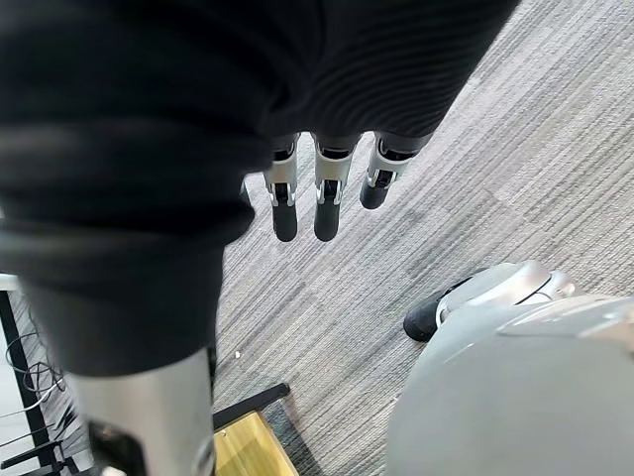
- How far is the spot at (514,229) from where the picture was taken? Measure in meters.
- About 0.512m
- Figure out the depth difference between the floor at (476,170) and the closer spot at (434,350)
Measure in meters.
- About 0.408m
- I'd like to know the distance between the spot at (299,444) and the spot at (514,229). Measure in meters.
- About 0.600m
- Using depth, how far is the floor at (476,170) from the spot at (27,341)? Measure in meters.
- About 1.600m
